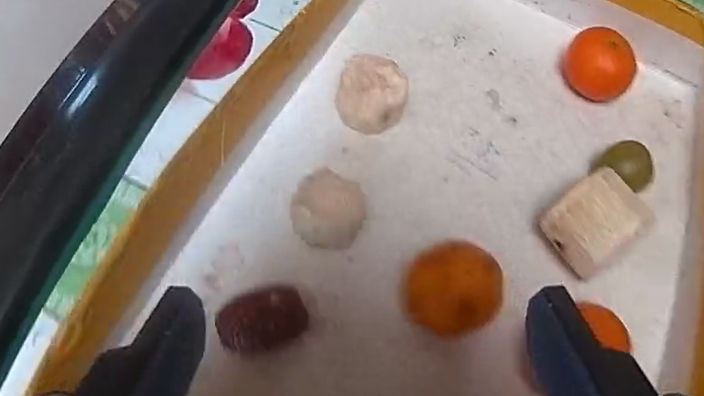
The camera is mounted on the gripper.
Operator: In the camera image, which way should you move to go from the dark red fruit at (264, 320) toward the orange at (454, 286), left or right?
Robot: right
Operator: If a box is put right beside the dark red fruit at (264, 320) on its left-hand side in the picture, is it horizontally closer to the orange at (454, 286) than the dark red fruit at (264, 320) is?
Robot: no
